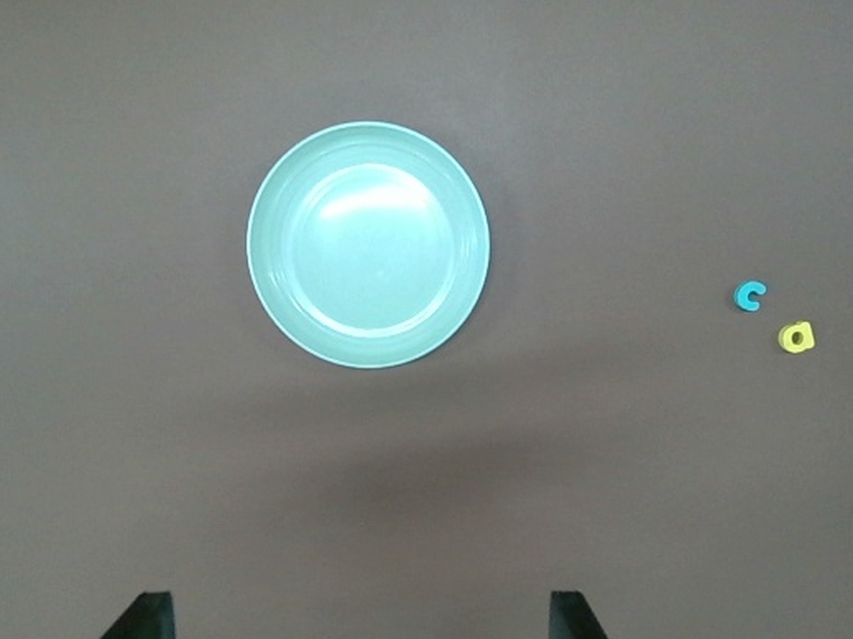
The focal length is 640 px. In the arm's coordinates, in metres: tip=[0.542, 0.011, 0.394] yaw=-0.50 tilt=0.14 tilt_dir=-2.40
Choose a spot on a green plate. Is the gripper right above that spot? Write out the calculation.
Green plate: pixel (368, 242)
Spot straight below the gripper: (413, 338)
Error right in the image ~ -0.036 m
Error up in the image ~ 0.081 m
Image right, in the arm's axes = (cos(yaw), sin(yaw)) = (cos(-0.50), sin(-0.50)) = (0.878, -0.479)
Image up, in the arm's axes = (-sin(yaw), cos(yaw)) = (0.479, 0.878)
Move = error right * image right + error up * image up = -0.036 * (0.878, -0.479) + 0.081 * (0.479, 0.878) = (0.007, 0.088) m
New position = tip + move = (0.542, 0.011) + (0.007, 0.088) = (0.549, 0.099) m
Length of the move = sqrt(0.007**2 + 0.088**2) = 0.088 m
Lined up (within 0.02 m)? 0.088 >= 0.02, so no
